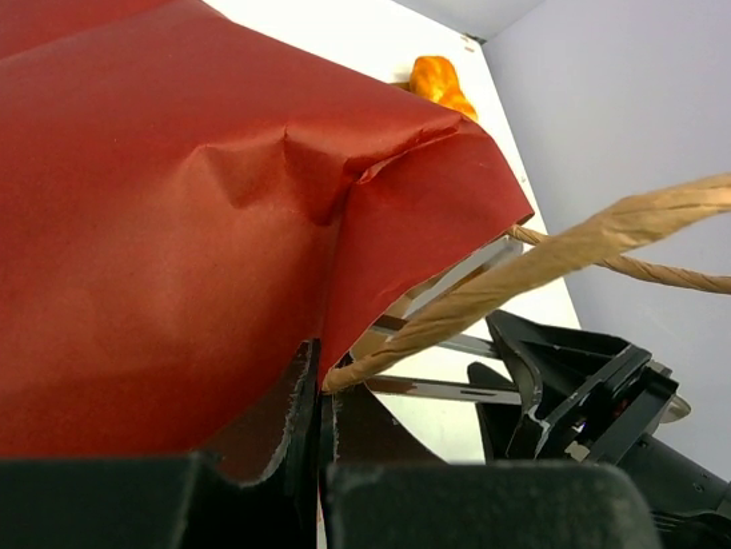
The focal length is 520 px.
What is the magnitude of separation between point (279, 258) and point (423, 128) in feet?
0.21

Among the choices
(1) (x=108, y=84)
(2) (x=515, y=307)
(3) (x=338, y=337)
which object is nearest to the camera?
(3) (x=338, y=337)

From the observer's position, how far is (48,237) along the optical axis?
0.16 m

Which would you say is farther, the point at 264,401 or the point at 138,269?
the point at 138,269

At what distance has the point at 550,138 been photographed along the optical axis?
82.9 centimetres

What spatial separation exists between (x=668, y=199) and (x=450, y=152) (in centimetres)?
8.0

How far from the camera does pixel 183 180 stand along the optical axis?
0.17 meters

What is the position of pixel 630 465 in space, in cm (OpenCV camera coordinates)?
(10.4, 7.5, 20.4)

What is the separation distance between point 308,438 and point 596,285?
796 millimetres

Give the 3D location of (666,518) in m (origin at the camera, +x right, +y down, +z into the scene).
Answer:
(0.110, 0.089, 0.192)

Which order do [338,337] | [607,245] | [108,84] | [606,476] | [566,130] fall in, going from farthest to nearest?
1. [566,130]
2. [108,84]
3. [338,337]
4. [607,245]
5. [606,476]

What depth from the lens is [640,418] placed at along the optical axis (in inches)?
8.50

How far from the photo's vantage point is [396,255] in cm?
13.5

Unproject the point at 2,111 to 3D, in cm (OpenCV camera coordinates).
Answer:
(-12.9, -5.8, 18.0)

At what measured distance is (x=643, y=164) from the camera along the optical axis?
74.1 cm

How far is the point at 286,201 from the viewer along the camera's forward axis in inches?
6.85

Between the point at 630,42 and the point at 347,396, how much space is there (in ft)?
2.72

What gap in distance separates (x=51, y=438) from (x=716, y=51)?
0.84 meters

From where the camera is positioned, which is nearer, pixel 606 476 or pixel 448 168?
pixel 606 476

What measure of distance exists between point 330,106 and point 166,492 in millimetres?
156

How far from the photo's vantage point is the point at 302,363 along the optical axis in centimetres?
12.6

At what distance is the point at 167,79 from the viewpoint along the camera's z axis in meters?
0.20

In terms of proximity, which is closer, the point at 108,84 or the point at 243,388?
the point at 243,388
